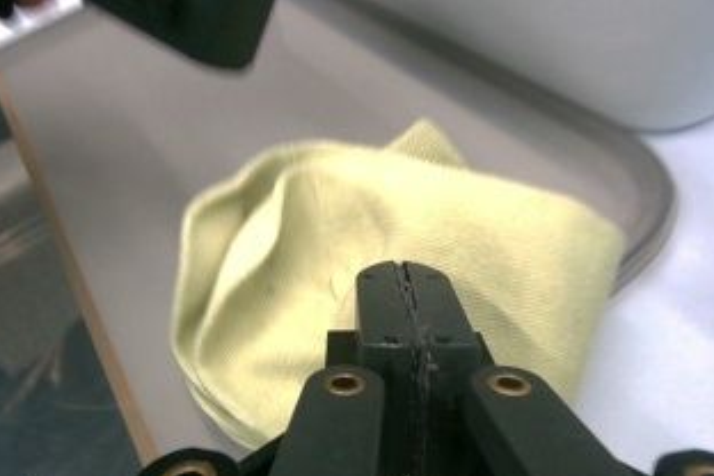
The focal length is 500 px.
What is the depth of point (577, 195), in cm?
15.2
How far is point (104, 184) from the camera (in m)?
0.197
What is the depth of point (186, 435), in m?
0.130
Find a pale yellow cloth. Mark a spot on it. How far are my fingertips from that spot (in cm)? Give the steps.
Where the fingertips would meet: pixel (394, 301), depth ≈ 11.2 cm
Pale yellow cloth: pixel (330, 209), depth ≈ 10.6 cm
Ahead = object depth - fingertip depth = 10.6 - 11.2 = -0.6 cm
Right of the fingertips ≈ -1.4 cm
Down from the fingertips ≈ -2.0 cm
Total distance = √(ahead² + right² + down²) = √((-0.6)² + (-1.4)² + (-2.0)²) = 2.5 cm
